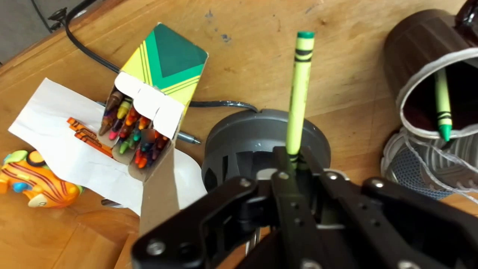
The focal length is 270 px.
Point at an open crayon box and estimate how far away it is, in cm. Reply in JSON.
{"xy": [179, 63], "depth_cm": 24.3}
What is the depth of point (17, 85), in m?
0.353
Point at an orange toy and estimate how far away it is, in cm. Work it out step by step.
Position in the image: (41, 183)
Edge pixels: (29, 206), (47, 166)
Apparent span = sqrt((47 - 29)**2 + (206 - 166)**2) = 44 px
True span ~ 6.8 cm
Distance from the camera = focal length * true span / apparent span = 270 * 6.8 / 44 = 41.7 cm
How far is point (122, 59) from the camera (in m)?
0.302
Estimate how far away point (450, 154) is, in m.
0.231
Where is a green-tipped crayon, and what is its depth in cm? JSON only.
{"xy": [442, 97], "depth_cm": 19.7}
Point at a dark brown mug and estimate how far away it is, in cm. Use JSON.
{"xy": [422, 48], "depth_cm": 19.0}
